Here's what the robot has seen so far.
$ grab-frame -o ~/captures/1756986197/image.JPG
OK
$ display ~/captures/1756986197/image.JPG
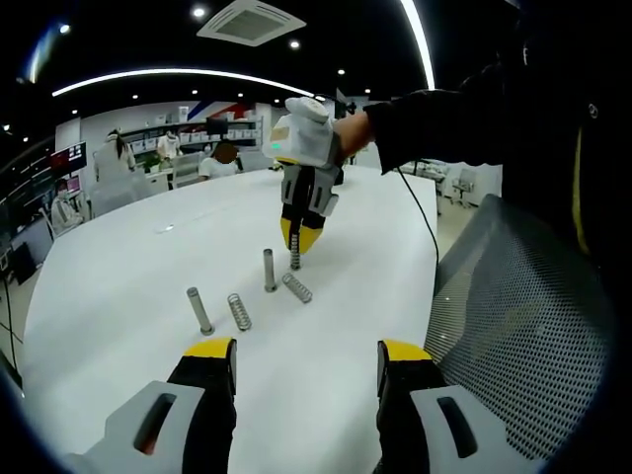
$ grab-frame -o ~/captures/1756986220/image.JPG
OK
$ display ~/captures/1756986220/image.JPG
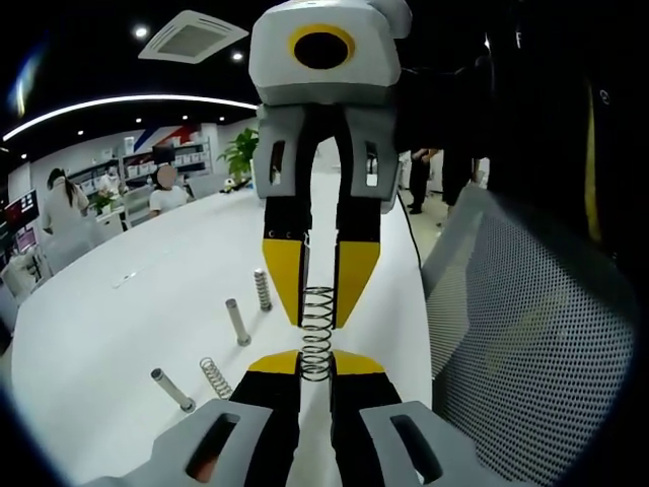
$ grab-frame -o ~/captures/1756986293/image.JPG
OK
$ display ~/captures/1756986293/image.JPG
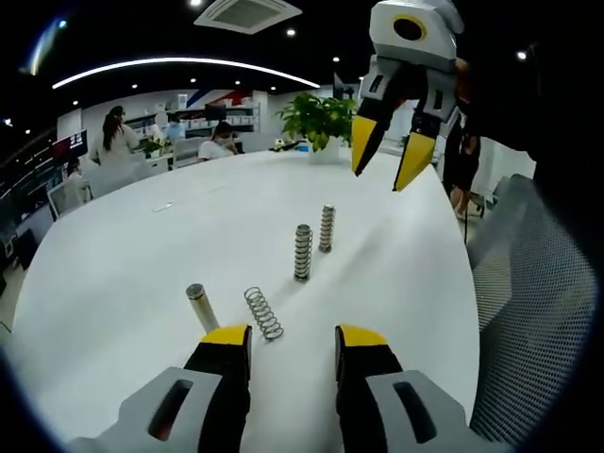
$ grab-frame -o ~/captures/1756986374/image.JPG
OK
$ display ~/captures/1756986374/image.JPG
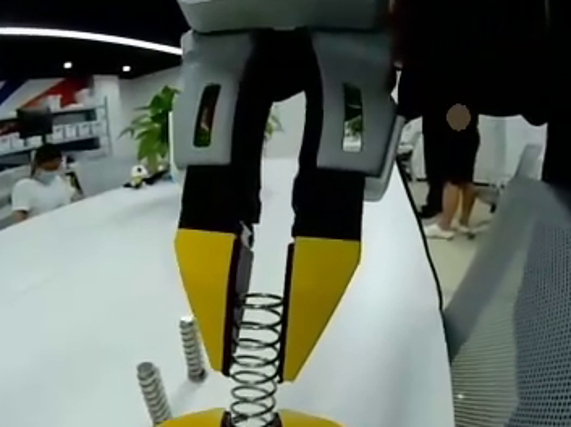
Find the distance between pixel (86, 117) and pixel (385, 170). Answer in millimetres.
6710 mm

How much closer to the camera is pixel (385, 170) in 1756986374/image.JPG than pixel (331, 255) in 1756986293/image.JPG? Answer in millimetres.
130 mm

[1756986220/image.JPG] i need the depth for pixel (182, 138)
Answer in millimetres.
4455 mm

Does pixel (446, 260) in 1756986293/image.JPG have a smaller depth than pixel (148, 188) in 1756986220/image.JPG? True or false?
True

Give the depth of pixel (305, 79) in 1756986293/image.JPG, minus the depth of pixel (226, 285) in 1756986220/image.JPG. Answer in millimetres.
4190 mm

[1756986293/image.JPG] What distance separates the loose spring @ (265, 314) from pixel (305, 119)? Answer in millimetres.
771 mm

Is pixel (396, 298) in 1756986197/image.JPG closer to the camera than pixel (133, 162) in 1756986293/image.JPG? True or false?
True

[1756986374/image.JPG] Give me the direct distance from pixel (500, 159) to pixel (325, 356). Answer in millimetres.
4268 mm

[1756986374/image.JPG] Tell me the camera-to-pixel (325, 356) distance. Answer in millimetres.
277 mm

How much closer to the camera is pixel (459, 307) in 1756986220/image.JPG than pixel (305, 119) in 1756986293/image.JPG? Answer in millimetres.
498 mm

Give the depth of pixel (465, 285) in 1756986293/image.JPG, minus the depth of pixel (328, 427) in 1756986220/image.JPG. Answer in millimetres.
46 mm

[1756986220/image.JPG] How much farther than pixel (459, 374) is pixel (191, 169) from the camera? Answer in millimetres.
4801 mm

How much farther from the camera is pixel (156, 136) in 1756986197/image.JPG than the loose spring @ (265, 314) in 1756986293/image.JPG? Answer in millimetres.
3221 mm

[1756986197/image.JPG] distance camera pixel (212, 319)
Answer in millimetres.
215 mm

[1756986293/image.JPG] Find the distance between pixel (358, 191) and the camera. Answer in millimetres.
480 mm

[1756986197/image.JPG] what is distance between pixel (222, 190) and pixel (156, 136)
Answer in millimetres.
4719 mm

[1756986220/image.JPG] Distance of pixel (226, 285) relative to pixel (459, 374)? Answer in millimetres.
342 mm

